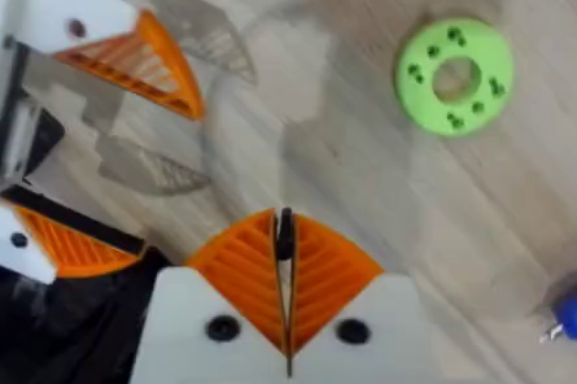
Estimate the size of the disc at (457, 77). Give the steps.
Physical span ≈ 9.1 cm
Edges: (416, 36), (496, 116)
Span in the image = √((496 − 416)² + (116 − 36)²) = 113 px
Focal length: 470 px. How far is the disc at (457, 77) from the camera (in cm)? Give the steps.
Depth = focal length × physical span ÷ span in the image = 470 × 9.1 ÷ 113 = 37.8 cm
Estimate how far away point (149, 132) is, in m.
0.43
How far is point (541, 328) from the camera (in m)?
0.47
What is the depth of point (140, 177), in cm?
44.7
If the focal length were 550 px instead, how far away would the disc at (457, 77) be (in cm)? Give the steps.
Depth = focal length × physical span ÷ span in the image = 550 × 9.1 ÷ 113 = 44.3 cm
